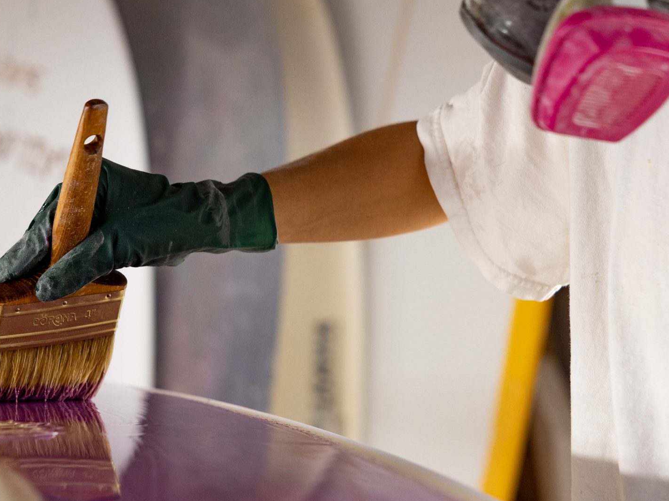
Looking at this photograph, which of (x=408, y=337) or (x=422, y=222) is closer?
(x=422, y=222)

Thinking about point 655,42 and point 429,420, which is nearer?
point 655,42

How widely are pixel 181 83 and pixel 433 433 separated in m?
1.45

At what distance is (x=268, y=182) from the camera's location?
3.65 feet

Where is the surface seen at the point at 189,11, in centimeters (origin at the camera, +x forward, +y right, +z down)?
(302, -48, -80)

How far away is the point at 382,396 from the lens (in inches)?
112

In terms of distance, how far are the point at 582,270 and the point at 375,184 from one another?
298mm

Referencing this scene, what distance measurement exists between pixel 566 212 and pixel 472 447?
5.30 ft

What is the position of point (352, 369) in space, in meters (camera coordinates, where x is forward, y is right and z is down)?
(2.86, 0.06, 0.39)

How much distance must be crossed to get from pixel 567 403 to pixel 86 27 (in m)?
1.94

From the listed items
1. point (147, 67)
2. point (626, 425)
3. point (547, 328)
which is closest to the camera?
point (626, 425)

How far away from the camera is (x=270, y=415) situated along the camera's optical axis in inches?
39.3

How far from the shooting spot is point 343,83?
116 inches

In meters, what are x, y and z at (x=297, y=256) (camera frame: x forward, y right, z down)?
(2.94, -0.12, 0.02)

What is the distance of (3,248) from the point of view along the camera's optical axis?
281 centimetres

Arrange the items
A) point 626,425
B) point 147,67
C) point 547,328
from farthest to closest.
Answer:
point 147,67 > point 547,328 > point 626,425

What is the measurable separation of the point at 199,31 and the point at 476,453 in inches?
65.5

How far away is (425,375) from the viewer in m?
2.75

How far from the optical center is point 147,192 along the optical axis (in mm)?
1054

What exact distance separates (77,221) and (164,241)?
0.34 feet

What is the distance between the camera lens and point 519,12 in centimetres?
84

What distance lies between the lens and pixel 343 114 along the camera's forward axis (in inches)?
116

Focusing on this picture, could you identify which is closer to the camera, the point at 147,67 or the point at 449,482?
the point at 449,482
